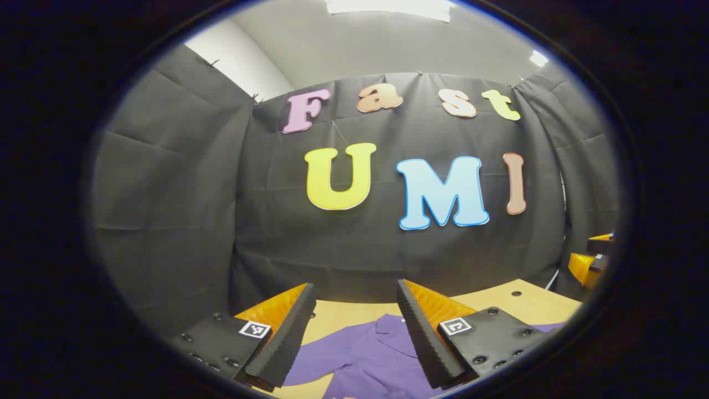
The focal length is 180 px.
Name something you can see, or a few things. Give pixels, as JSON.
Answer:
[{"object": "table", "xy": [520, 302]}, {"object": "purple garment", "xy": [368, 354]}]

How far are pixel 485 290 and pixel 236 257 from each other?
137.2 cm

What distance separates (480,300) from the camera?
0.494 meters

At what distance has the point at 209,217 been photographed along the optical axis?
737 mm

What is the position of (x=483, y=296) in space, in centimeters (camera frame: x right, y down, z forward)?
(57.5, 47.0, 51.6)

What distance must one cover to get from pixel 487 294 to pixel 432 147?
822 millimetres

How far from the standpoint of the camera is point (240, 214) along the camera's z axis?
2.973 feet

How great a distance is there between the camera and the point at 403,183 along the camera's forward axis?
0.727 metres

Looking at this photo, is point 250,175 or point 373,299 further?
point 250,175

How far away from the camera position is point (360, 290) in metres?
0.688

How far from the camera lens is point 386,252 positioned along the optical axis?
0.690m

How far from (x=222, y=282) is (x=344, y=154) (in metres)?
1.078

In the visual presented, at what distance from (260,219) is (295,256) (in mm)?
305

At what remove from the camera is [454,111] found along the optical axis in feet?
2.371

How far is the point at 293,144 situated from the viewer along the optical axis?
912 millimetres

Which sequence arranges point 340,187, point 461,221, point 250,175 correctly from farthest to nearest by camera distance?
1. point 250,175
2. point 340,187
3. point 461,221

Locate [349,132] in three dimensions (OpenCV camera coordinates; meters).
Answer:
(-0.024, -0.417, 0.848)

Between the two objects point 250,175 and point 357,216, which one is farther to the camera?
point 250,175
